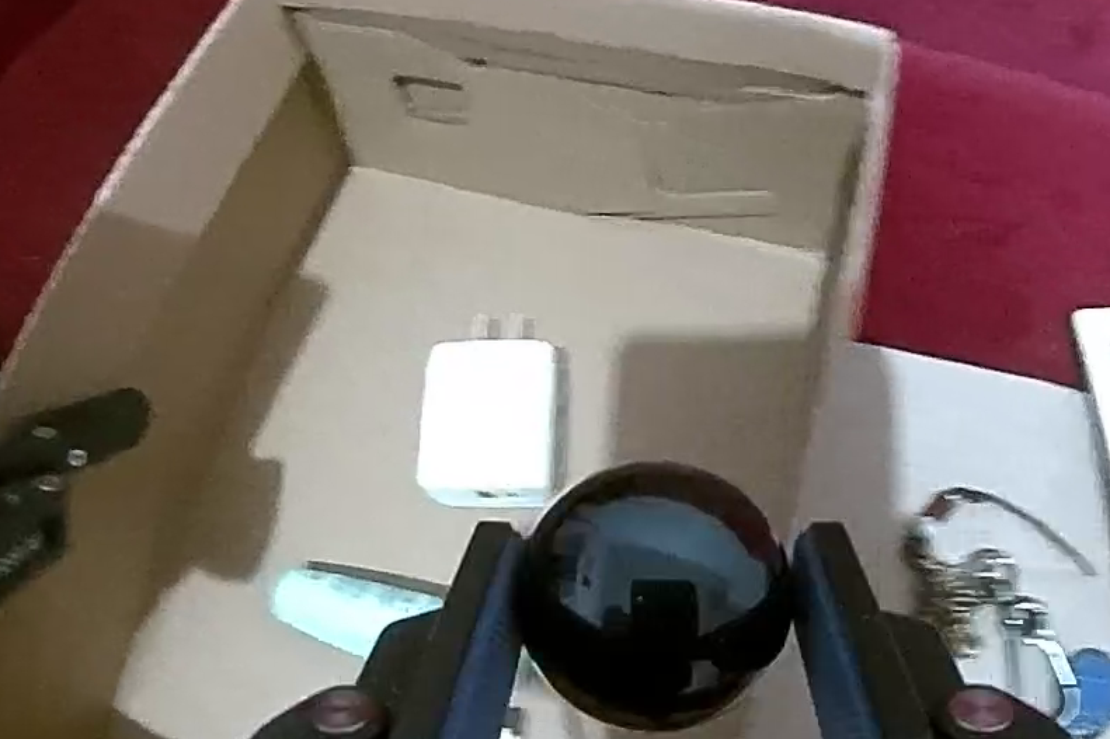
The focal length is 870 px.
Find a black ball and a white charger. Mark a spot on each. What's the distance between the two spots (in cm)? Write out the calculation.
Black ball: pixel (650, 588), depth ≈ 10.5 cm
White charger: pixel (486, 391), depth ≈ 27.6 cm
Offset in the image plane ≈ 5.7 cm
Depth offset = 27.6 − 10.5 = 17.1 cm
Straight-line distance = √(offset in the image plane² + depth offset²) = √(5.7² + 17.1²) = 18.0 cm
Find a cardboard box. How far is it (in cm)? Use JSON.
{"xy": [393, 152], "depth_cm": 34.0}
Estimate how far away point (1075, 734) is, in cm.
23.7
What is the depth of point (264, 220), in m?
0.30
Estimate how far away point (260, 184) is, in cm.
28.7
